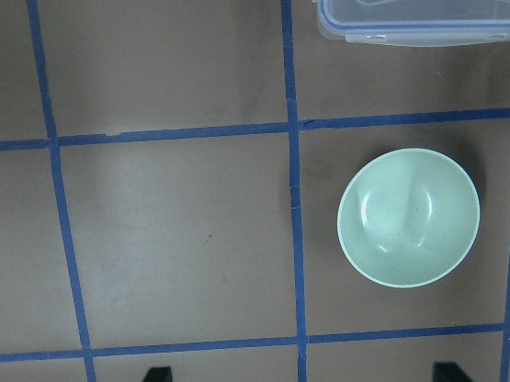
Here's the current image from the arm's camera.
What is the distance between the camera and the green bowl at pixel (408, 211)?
0.452 meters
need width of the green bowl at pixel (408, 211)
0.131 meters
